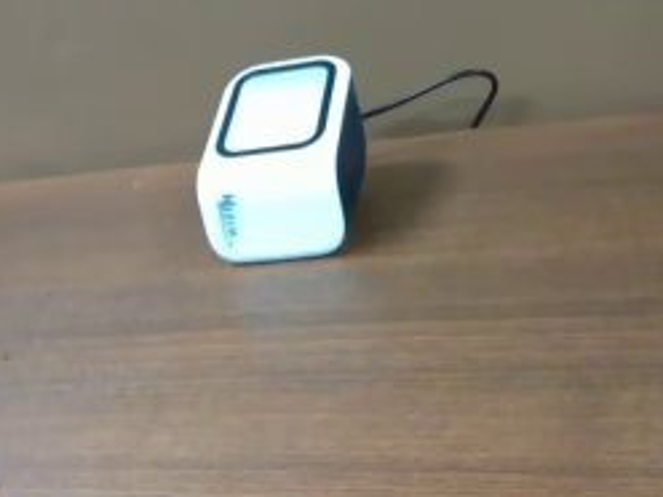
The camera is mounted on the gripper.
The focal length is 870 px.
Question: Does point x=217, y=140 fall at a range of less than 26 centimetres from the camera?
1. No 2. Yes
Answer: 1

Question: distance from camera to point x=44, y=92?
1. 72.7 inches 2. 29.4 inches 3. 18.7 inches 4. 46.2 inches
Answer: 2

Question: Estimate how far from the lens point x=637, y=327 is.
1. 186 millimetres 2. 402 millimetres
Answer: 2

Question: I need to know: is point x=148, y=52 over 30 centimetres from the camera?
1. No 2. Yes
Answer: 2

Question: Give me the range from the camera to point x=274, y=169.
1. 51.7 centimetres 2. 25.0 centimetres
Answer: 1

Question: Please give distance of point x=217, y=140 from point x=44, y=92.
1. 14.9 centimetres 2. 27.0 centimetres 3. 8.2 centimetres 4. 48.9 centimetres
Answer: 2

